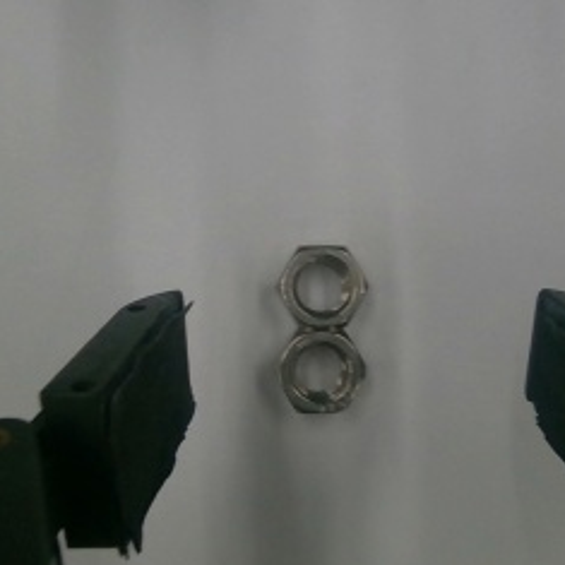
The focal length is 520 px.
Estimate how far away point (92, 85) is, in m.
0.14
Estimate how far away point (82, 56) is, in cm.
13.8
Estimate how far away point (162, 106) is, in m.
0.14
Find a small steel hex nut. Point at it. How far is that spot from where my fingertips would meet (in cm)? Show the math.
Where the fingertips would meet: pixel (353, 318), depth ≈ 11.2 cm
Small steel hex nut: pixel (332, 258), depth ≈ 13.1 cm
Forward = object depth - fingertip depth = 13.1 - 11.2 = 1.9 cm
Right of the fingertips ≈ -0.4 cm
Down from the fingertips ≈ -1.4 cm
Total distance = sqrt(forward^2 + right^2 + down^2) = sqrt(1.9^2 + (-0.4)^2 + (-1.4)^2) = 2.4 cm
